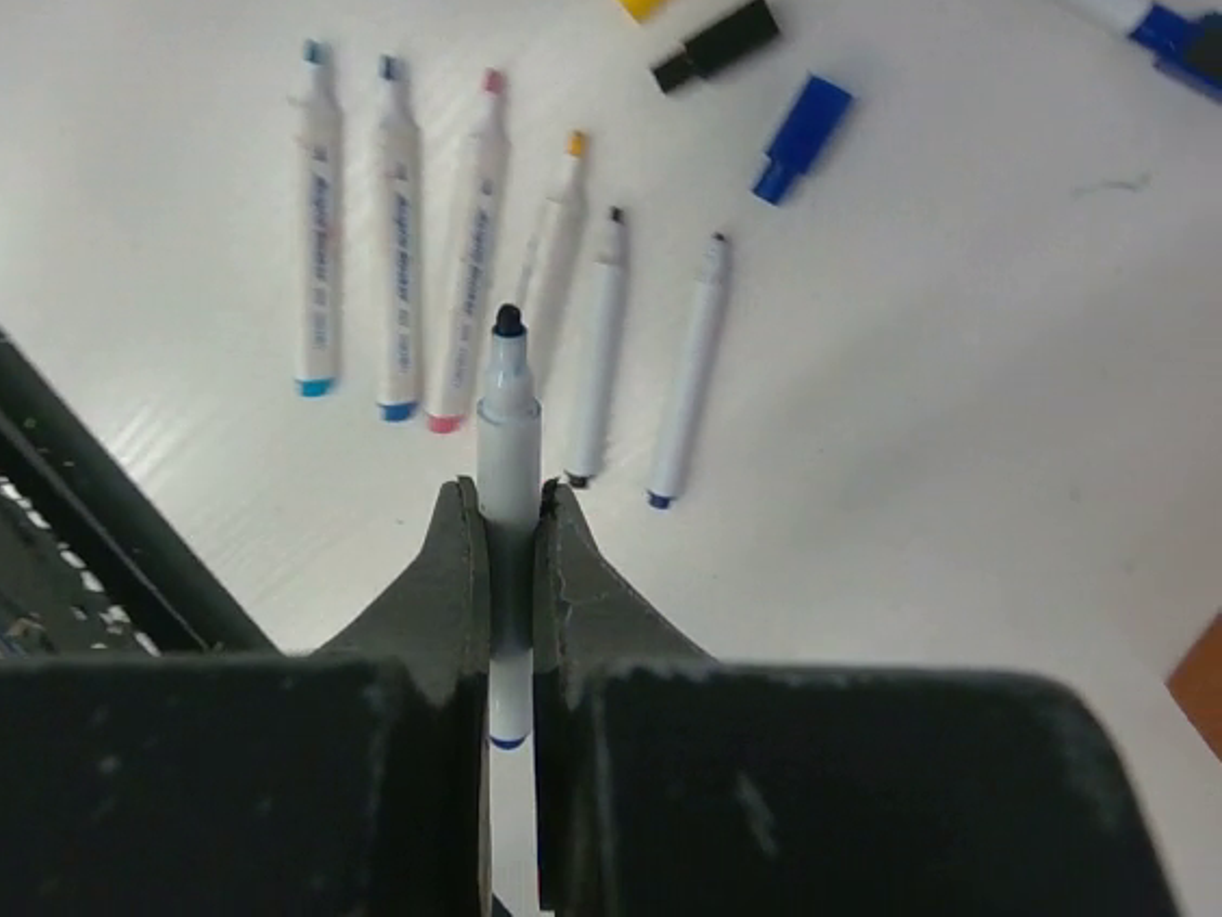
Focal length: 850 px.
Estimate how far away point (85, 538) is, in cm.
34.1
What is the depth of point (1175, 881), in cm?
25.7
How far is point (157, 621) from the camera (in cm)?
34.0
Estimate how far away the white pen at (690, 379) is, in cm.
25.3
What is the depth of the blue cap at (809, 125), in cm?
20.9
